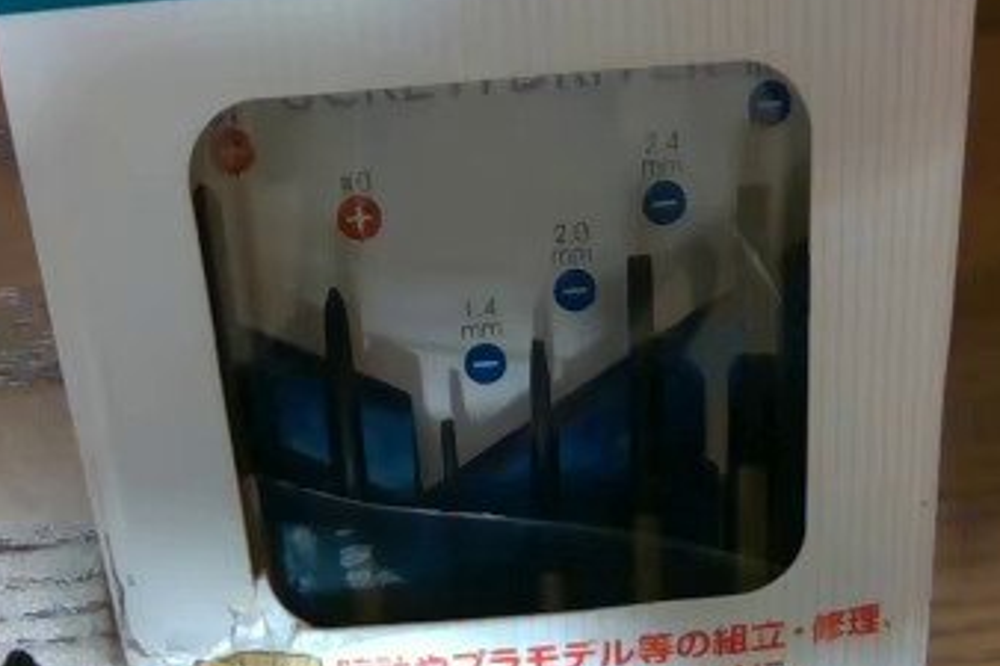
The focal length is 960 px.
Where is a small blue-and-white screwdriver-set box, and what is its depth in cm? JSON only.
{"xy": [489, 173], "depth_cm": 8.6}
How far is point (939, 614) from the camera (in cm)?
11.5
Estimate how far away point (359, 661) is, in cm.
8.6
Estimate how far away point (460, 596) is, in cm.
8.7
